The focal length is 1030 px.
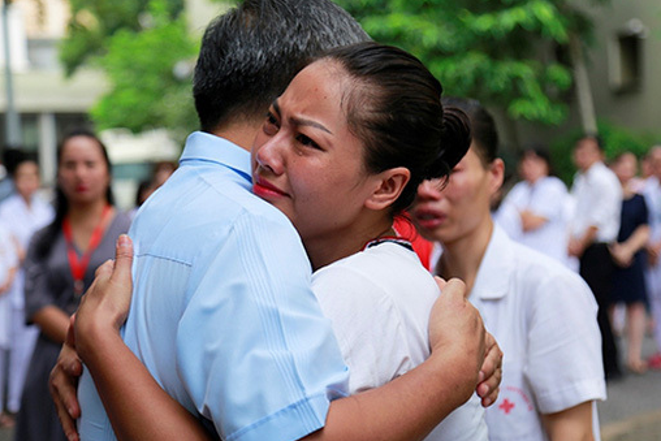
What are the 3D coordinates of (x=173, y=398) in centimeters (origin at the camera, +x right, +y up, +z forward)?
(-25, -29, 164)

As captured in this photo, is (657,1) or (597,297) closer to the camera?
(597,297)

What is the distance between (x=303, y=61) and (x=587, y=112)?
19008 millimetres

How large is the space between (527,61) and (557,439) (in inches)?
671

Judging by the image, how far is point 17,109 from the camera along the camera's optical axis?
43.4 metres

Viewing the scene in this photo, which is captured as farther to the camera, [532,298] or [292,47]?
[532,298]

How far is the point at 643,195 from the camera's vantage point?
989 centimetres

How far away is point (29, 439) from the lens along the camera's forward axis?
13.8ft

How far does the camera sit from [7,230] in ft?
28.5

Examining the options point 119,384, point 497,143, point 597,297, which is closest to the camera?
point 119,384

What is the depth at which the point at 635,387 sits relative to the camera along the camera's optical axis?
29.0 feet

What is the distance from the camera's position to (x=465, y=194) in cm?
281

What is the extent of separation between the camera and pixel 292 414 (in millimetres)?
1448

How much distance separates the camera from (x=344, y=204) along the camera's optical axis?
1733mm

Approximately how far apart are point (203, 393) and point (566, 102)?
72.3 ft

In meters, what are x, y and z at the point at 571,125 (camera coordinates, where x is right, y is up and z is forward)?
(5.26, 2.07, 22.67)

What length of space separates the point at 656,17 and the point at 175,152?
681 inches

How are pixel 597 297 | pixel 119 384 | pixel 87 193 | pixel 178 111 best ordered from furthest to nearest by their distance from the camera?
pixel 178 111, pixel 597 297, pixel 87 193, pixel 119 384

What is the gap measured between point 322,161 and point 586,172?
809 cm

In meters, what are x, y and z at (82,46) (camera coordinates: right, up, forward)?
(-9.32, 6.56, 38.70)

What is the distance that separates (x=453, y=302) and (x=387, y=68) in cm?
41

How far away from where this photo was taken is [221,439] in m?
1.50

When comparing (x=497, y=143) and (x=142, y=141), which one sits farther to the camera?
(x=142, y=141)
